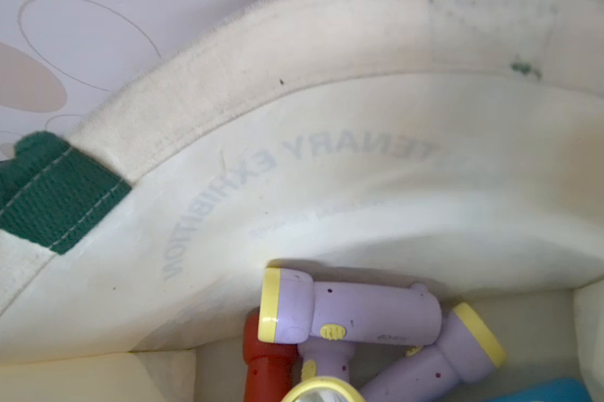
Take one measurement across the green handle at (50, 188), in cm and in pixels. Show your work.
Actual size ≈ 3.9 cm
Opposite edges: (19, 238), (76, 148)
Size in pixels = sqrt((76 - 19)^2 + (238 - 148)^2) = 107 px
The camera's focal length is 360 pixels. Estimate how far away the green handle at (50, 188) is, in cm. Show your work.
Depth = focal length * actual size / size in pixels = 360 * 3.9 / 107 = 13.1 cm
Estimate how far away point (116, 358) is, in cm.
23.0
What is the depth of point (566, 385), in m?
0.230
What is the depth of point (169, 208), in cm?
16.4
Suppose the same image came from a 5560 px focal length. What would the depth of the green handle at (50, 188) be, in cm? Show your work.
Depth = focal length * actual size / size in pixels = 5560 * 3.9 / 107 = 202.7 cm
